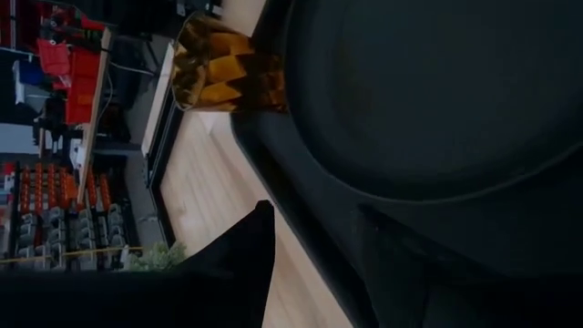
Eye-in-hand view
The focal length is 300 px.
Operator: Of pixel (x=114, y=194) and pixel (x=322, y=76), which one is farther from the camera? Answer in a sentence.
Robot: For pixel (x=322, y=76) versus pixel (x=114, y=194), the deeper object is pixel (x=114, y=194).
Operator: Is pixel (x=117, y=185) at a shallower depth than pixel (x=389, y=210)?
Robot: No.
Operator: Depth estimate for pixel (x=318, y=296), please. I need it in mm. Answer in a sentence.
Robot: Relative to the camera, pixel (x=318, y=296) sits at a depth of 303 mm.
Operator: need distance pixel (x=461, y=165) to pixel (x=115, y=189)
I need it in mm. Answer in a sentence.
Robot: From pixel (x=461, y=165) to pixel (x=115, y=189) it is 4774 mm.
